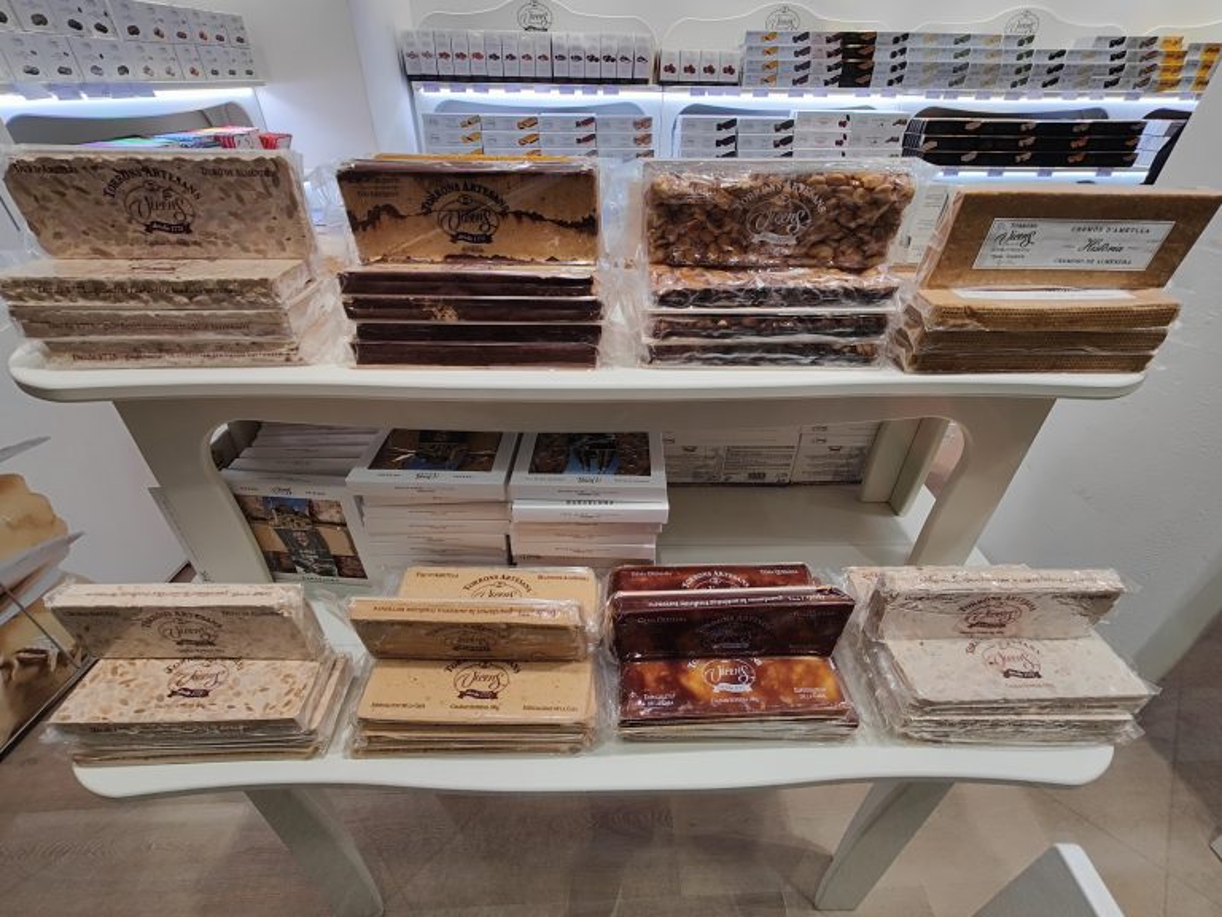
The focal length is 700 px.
Could you estimate how far the packaged nougat block at pixel (190, 621) is from the camera in inches? Roughly is fine. Format: JSON
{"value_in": 27}
Could you estimate how far the upper shelf at pixel (551, 384) is from the camera in inches? Roughly is fine. Format: JSON
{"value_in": 25}
Could you estimate how far the point at (287, 522) is from the camera in inches? Roughly is fine. Format: JSON
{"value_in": 33}
Could you estimate how far the cardboard box at pixel (435, 467) is from the camera in inches? Roughly is fine. Format: JSON
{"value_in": 31}
Could you estimate how far the point at (66, 204) is from the camera in inches? Roughly is fine. Format: JSON
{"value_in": 24}
Could you estimate how far the point at (403, 341) is from the camera in inches? Roughly is fine. Format: JSON
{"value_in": 25}
distance camera the point at (570, 565)
(Unit: inches) Roughly is fine. Format: JSON
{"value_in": 32}
